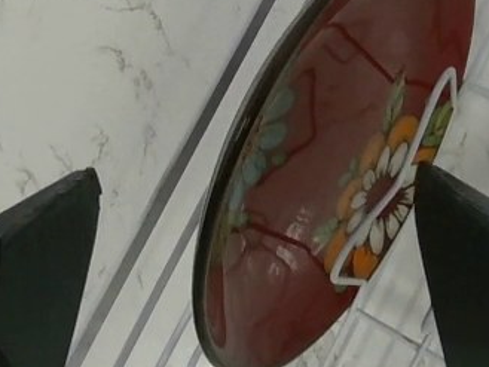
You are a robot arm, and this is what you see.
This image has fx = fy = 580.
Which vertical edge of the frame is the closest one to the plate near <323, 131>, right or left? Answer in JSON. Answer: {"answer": "right"}
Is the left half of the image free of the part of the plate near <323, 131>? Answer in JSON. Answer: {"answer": "yes"}
